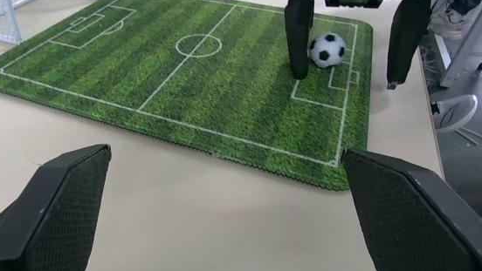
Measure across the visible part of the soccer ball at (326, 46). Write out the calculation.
True size ≈ 2.1 cm
Edges: (325, 34), (330, 66)
Size in the image = √((330 - 325)² + (66 - 34)²) = 32 px
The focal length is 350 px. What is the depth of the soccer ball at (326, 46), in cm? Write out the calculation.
Depth = focal length · true size / size in the image = 350 · 2.1 / 32 = 23.0 cm
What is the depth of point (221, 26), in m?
0.273
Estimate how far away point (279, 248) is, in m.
0.128
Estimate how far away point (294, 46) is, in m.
0.206
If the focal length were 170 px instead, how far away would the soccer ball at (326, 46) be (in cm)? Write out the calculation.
Depth = focal length · true size / size in the image = 170 · 2.1 / 32 = 11.2 cm
